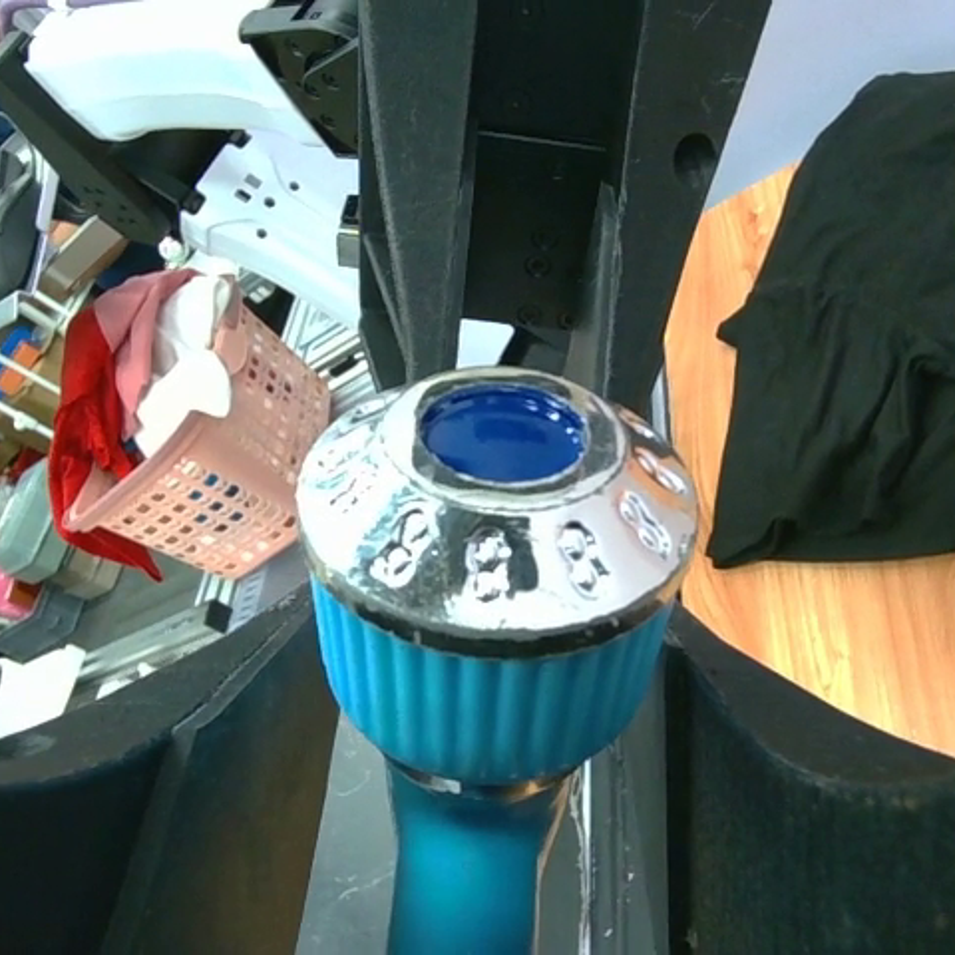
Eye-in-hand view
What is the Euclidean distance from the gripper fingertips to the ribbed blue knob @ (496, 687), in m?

0.075

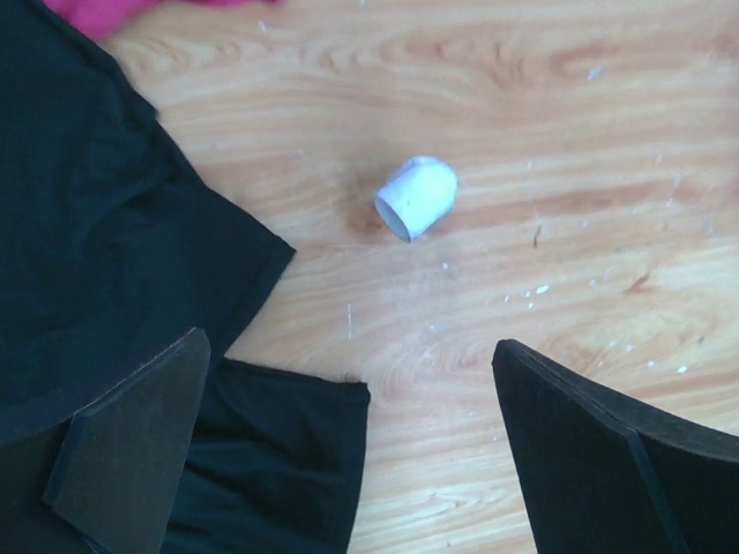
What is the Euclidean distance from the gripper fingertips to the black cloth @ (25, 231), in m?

0.201

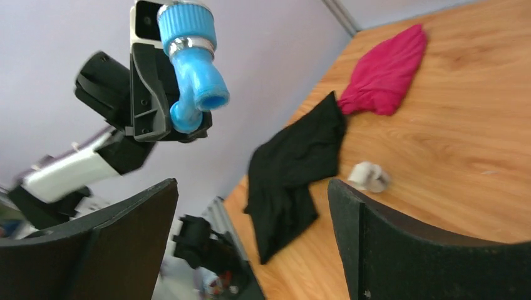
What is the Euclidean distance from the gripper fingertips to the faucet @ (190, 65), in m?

0.081

